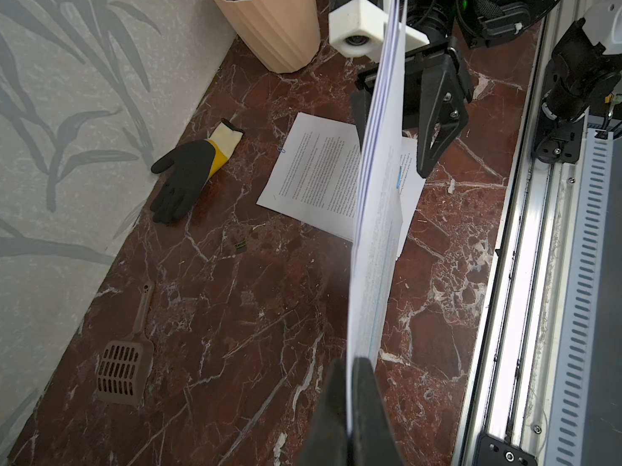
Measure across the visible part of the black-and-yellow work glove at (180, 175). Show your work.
Actual size: about 23.8 cm
Opposite edges: (153, 211), (223, 119)
Size in pixels = sqrt((223 - 153)^2 + (211 - 119)^2) = 116 px
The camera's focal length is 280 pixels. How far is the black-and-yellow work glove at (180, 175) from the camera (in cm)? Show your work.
Distance from the camera = focal length * actual size / size in pixels = 280 * 23.8 / 116 = 57.4 cm
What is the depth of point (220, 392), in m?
0.470
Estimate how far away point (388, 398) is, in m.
0.423
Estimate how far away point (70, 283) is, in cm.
55.1
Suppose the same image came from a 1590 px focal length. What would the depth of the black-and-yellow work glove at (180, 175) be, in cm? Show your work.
Distance from the camera = focal length * actual size / size in pixels = 1590 * 23.8 / 116 = 326.2 cm
